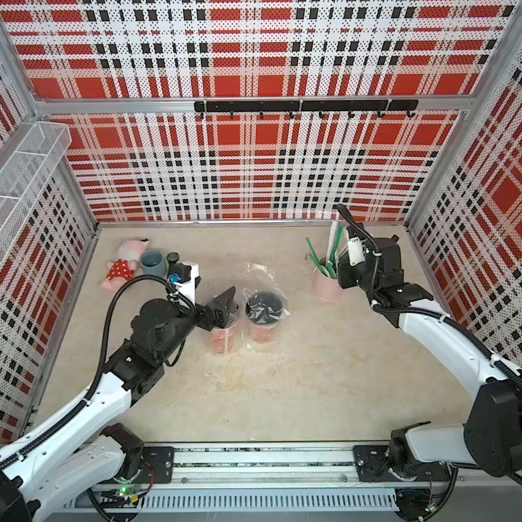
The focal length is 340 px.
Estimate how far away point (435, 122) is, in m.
0.976
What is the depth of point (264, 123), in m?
0.983
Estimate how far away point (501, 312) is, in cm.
85.7
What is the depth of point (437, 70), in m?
0.862
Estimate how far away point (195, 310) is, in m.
0.659
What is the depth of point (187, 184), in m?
1.160
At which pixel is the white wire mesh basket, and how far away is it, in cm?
(8, 193), 77.5 cm
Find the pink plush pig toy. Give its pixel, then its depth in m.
(120, 272), 1.020 m
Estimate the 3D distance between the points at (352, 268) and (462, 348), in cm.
30.4
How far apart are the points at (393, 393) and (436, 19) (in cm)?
90.1
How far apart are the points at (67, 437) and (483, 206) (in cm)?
107.8
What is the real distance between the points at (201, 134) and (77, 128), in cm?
35.9
